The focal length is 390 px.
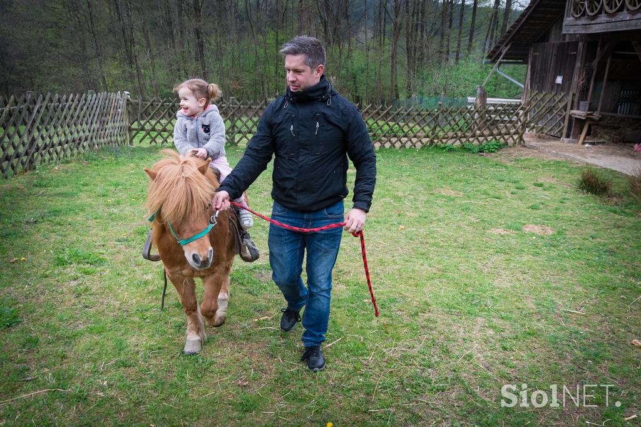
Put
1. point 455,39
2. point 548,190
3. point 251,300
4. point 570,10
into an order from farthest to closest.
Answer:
point 455,39 > point 570,10 > point 548,190 > point 251,300

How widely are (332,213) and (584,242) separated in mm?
4040

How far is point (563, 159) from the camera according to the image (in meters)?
9.98

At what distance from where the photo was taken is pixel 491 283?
3951 mm

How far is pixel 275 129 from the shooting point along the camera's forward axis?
8.22 ft

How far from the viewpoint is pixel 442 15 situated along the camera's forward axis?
80.9ft

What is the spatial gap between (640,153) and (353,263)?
32.1 feet

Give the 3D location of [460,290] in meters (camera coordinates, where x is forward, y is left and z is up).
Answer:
(3.83, -1.36, -0.74)

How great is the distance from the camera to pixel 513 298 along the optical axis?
3691 mm

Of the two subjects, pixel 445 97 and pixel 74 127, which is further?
pixel 445 97

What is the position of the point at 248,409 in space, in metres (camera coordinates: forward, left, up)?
(2.43, 0.44, -1.20)

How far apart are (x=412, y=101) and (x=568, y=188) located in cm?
1344

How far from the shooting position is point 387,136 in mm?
11695

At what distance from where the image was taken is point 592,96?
12.0m

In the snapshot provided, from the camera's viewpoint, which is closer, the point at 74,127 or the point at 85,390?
the point at 85,390

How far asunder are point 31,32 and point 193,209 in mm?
21338

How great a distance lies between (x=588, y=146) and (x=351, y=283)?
34.1ft

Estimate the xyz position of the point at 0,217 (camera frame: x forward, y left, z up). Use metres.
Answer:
(5.36, 4.34, -0.06)

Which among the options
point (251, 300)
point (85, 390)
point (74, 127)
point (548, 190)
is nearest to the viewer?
point (85, 390)

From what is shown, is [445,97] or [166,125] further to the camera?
[445,97]

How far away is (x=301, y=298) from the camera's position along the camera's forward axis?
9.91 feet

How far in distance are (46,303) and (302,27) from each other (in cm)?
1179

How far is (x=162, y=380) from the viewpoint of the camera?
2.64m
